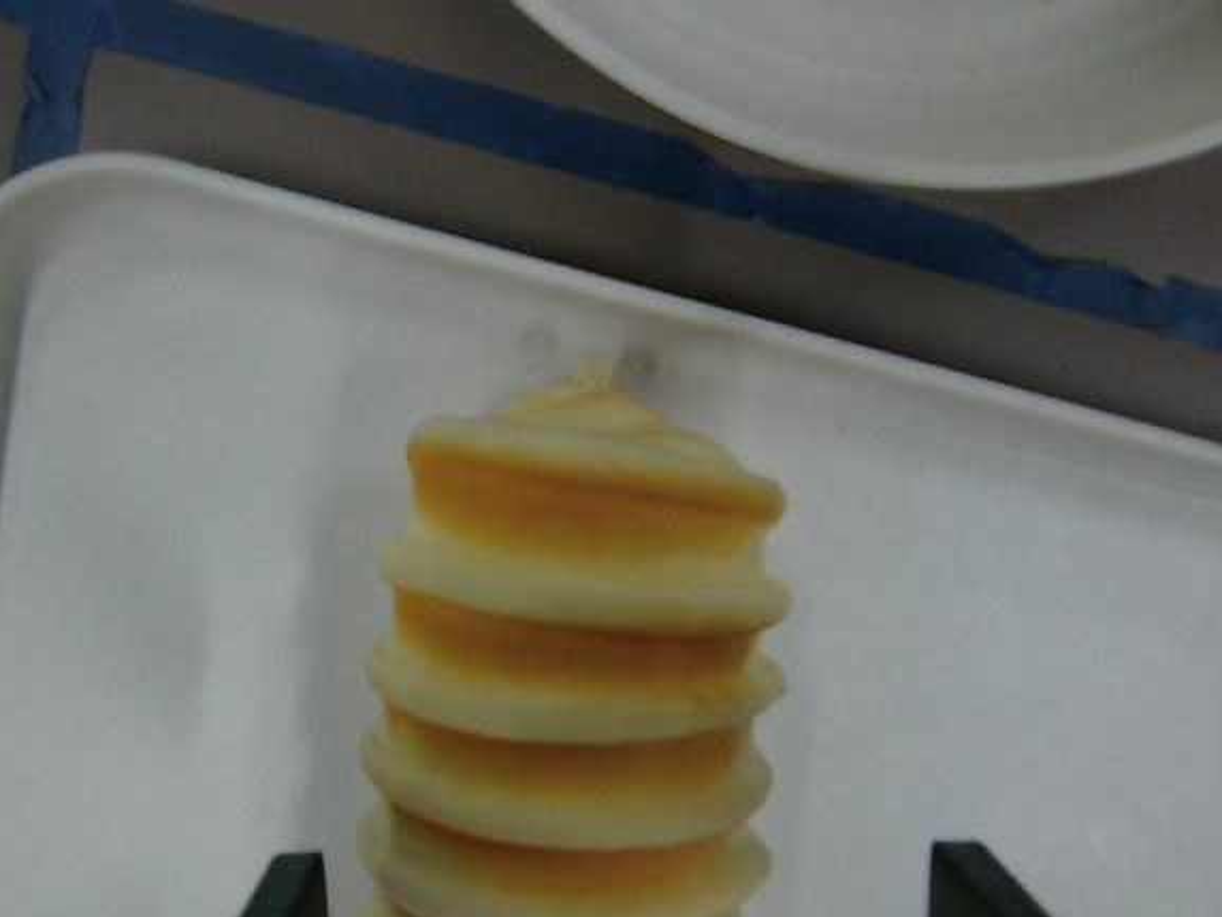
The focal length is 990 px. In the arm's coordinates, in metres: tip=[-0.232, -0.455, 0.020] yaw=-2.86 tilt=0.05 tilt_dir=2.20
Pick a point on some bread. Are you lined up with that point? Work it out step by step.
Bread: at (574, 704)
Spot straight below the gripper: (621, 868)
Offset right in the image ≈ -0.007 m
Offset up in the image ≈ 0.035 m
Image right, in the arm's axes = (cos(yaw), sin(yaw)) = (cos(-2.86), sin(-2.86)) = (-0.961, -0.278)
Image up, in the arm's axes = (-sin(yaw), cos(yaw)) = (0.278, -0.961)
Move = offset right × image right + offset up × image up = -0.007 × (-0.961, -0.278) + 0.035 × (0.278, -0.961) = (0.016, -0.032) m
New position = tip + move = (-0.232, -0.455) + (0.016, -0.032) = (-0.216, -0.487) m
Length of the move = √(0.016² + (-0.032)²) = 0.036 m
Lined up (within 0.02 m)? 0.036 ≥ 0.02, so no
